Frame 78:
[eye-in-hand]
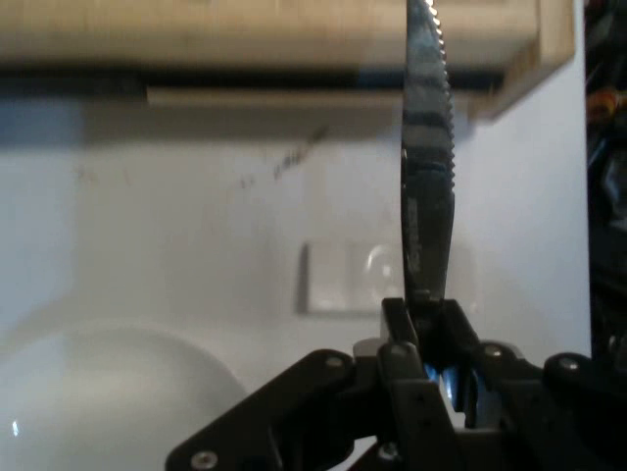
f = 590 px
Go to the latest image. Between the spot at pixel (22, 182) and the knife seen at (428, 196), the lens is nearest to the knife seen at (428, 196).
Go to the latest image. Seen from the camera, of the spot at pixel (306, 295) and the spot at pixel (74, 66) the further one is the spot at pixel (306, 295).
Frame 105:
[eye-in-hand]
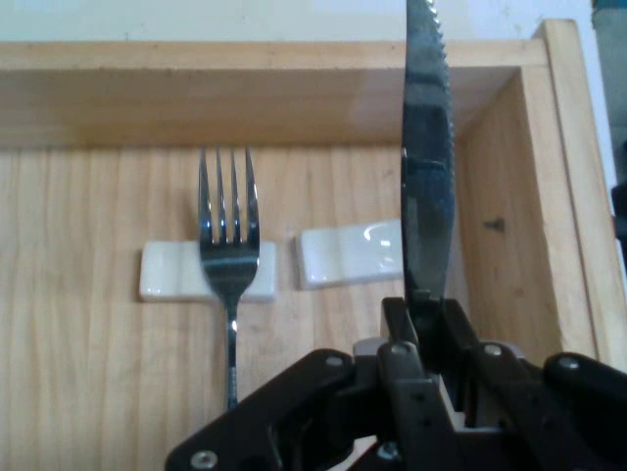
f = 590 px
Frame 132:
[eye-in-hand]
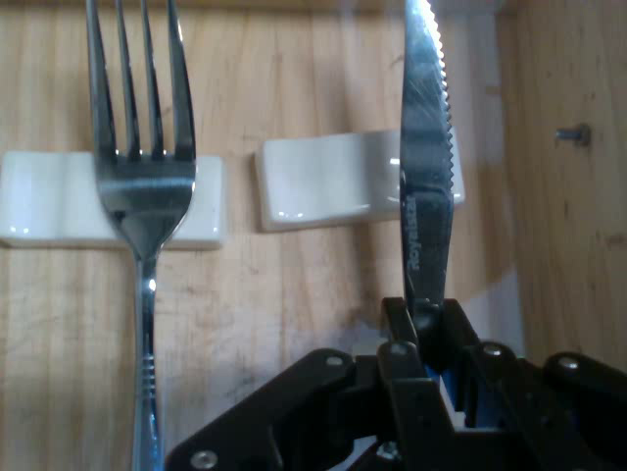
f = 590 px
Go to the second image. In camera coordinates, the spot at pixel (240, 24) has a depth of 0.419 m.
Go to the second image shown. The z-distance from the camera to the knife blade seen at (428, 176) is 0.176 m.
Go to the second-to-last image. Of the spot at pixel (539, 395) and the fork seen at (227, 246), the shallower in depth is the spot at pixel (539, 395).
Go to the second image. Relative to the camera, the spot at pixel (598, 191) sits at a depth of 0.280 m.
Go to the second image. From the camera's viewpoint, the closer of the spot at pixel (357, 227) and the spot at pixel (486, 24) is the spot at pixel (357, 227).
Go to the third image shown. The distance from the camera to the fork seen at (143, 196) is 0.203 m.
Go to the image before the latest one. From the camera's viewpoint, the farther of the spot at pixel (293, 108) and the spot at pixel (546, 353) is the spot at pixel (293, 108).
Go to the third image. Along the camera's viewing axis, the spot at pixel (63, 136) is 0.226 m out.
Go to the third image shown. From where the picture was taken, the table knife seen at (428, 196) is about 0.177 m away.
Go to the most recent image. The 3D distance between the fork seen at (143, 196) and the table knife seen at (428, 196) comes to 0.096 m.
